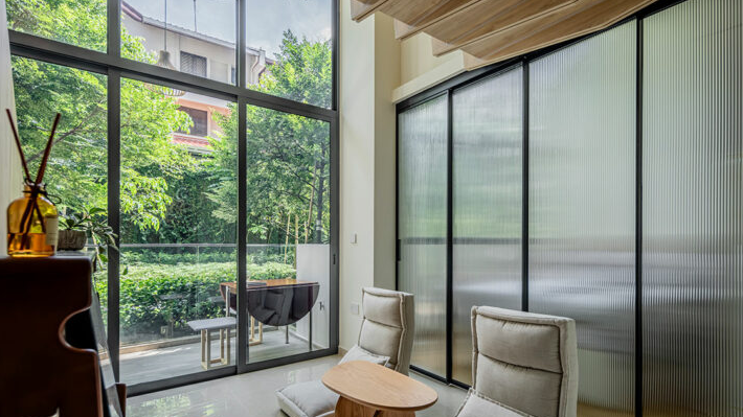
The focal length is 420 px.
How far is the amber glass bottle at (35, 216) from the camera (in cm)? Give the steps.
Edge pixels: (32, 184), (32, 256)
True size: about 17.3 cm
Size in pixels = 256 - 184 = 72 px
Depth = focal length * true size / size in pixels = 420 * 17.3 / 72 = 100.9 cm
